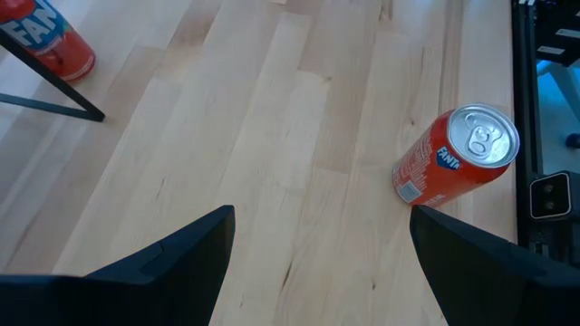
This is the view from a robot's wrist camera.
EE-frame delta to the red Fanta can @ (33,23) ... 28.5 centimetres left, 9.3 centimetres up, 24.2 centimetres forward
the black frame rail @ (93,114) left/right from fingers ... 25.4 centimetres left
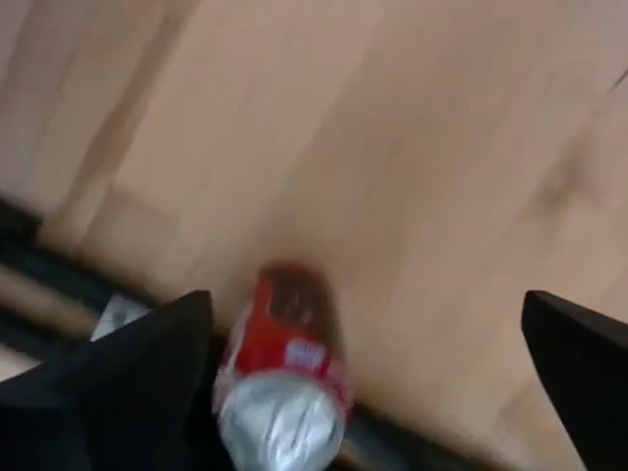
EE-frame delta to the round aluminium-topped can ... 2.7 centimetres left, 6.4 centimetres down, 4.9 centimetres forward
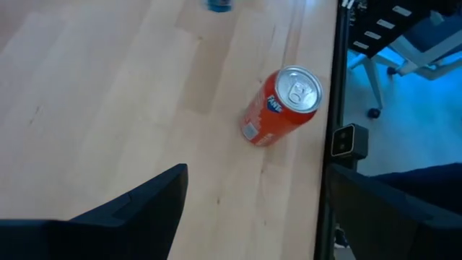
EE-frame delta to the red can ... 4.1 centimetres right, 0.2 centimetres up, 13.1 centimetres forward
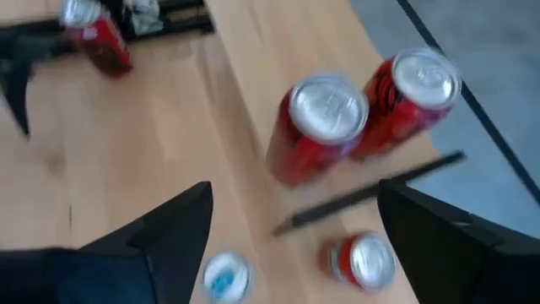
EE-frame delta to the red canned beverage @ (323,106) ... 2.6 centimetres right, 1.8 centimetres up, 9.2 centimetres forward
